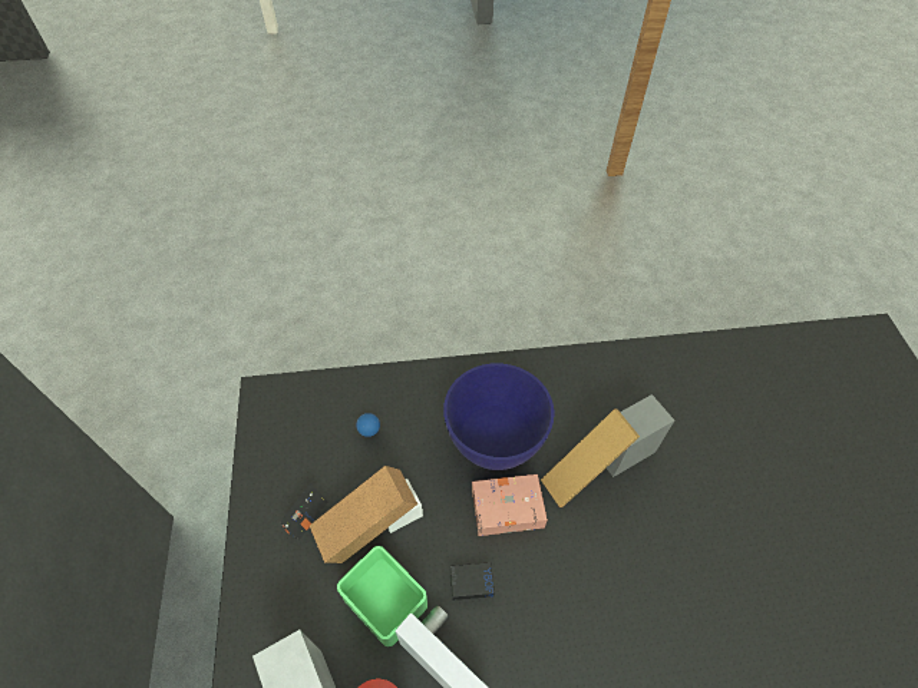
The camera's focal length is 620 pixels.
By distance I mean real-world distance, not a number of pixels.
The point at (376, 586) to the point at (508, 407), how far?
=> 0.371 m
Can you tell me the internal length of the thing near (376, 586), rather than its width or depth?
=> 0.098 m
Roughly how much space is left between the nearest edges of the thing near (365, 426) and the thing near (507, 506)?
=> 0.187 m
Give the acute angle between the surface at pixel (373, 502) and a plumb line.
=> 61 degrees
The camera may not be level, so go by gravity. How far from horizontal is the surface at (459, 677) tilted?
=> 0 degrees
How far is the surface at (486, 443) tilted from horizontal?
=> 0 degrees
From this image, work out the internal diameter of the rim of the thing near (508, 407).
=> 0.167 m
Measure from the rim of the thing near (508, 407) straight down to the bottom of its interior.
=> 0.092 m
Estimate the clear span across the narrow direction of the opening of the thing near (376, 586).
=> 0.077 m
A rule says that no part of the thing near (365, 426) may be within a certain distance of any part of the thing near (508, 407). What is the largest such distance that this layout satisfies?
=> 0.120 m
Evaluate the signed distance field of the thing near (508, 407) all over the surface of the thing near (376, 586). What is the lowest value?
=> 0.187 m
